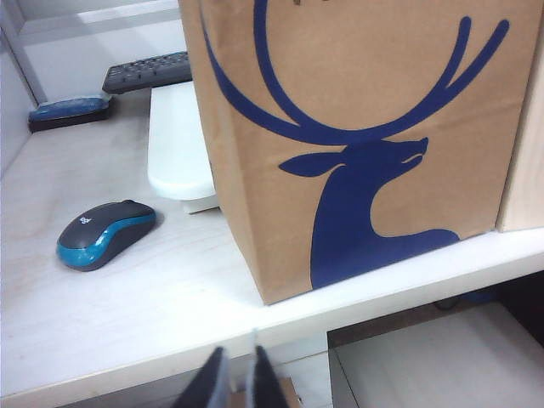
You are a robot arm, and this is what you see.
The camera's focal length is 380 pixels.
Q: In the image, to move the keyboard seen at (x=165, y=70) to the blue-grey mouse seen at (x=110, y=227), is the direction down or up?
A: down
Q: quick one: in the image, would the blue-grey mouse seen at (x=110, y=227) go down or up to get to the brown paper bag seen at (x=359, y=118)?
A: up
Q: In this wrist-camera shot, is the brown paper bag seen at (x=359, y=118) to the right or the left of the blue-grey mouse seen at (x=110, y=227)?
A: right
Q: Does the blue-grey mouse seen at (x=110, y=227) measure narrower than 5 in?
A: yes
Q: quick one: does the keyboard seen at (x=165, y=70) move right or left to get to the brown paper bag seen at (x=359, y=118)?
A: right
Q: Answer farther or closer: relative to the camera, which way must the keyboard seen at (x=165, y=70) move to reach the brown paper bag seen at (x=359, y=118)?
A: closer
